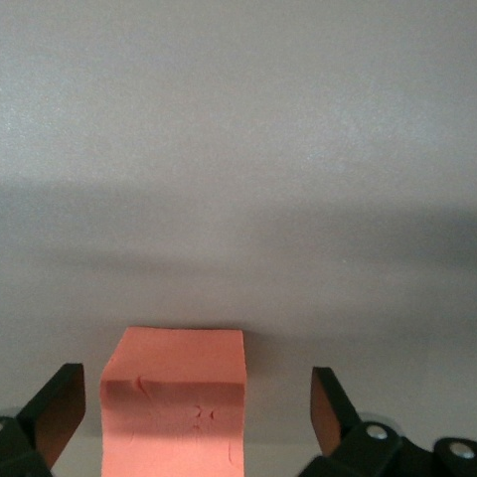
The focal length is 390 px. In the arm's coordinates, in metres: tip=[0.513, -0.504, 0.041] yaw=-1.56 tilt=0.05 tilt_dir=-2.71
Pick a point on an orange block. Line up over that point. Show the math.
Orange block: pixel (172, 383)
Where the gripper would land: (198, 388)
Error right in the picture ≈ -0.010 m
Error up in the picture ≈ 0.008 m
Picture right, in the arm's axes = (cos(yaw), sin(yaw)) = (cos(-1.56), sin(-1.56)) = (0.011, -1.000)
Picture up, in the arm's axes = (-sin(yaw), cos(yaw)) = (1.000, 0.011)
Move = error right * picture right + error up * picture up = -0.010 * (0.011, -1.000) + 0.008 * (1.000, 0.011) = (0.008, 0.010) m
Target = tip + move = (0.513, -0.504) + (0.008, 0.010) = (0.521, -0.494) m
Distance to move = sqrt(0.008^2 + 0.010^2) = 0.013 m
Lined up before moving (within 0.02 m)? 0.013 < 0.02, so yes
